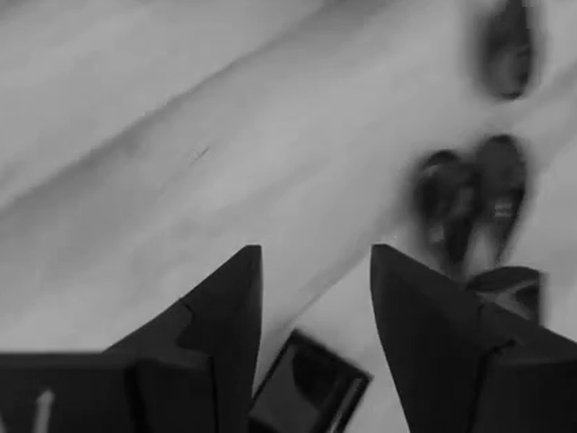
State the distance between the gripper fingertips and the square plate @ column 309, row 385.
around 163 millimetres
